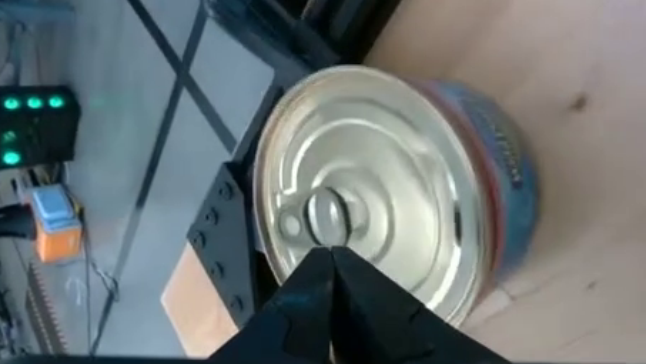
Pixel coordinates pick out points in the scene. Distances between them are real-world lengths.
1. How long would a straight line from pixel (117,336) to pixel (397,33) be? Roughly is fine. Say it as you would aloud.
Two thousand nine hundred eighty-seven millimetres
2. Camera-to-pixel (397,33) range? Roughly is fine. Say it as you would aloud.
One hundred sixty-one millimetres
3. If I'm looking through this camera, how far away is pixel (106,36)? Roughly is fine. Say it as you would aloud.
Two thousand one hundred sixteen millimetres
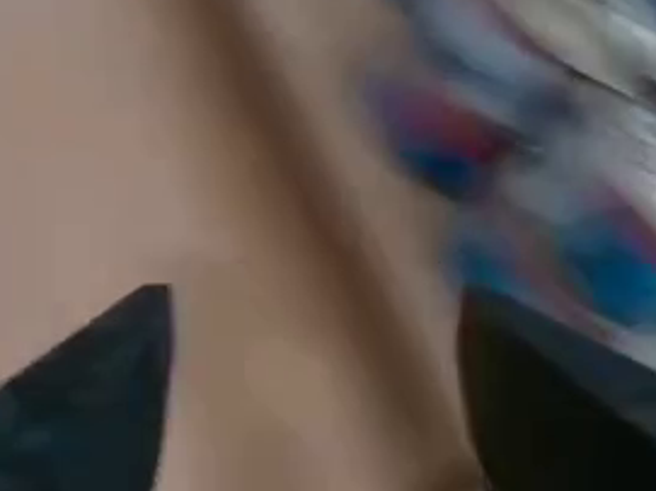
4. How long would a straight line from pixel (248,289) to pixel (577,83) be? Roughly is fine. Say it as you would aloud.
One hundred forty-seven millimetres
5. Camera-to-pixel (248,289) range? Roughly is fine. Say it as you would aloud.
Three hundred five millimetres
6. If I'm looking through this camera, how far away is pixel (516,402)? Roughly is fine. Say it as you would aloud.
Ninety-seven millimetres
